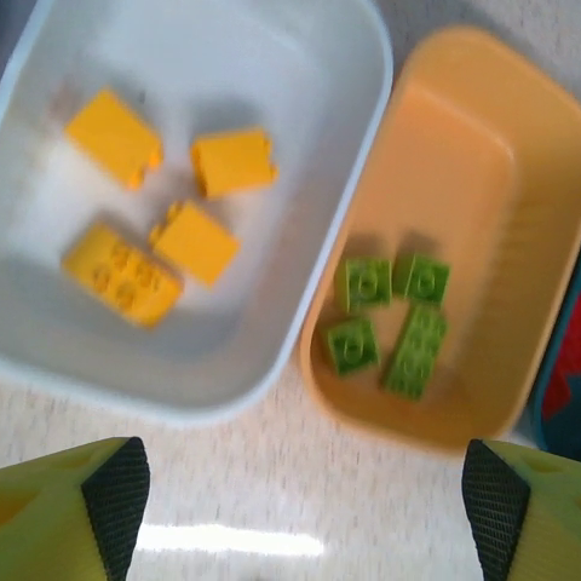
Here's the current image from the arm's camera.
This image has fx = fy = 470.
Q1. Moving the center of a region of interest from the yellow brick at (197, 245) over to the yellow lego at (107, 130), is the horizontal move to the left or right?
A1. Left.

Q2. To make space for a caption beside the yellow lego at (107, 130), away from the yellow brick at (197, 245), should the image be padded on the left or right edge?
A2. Left.

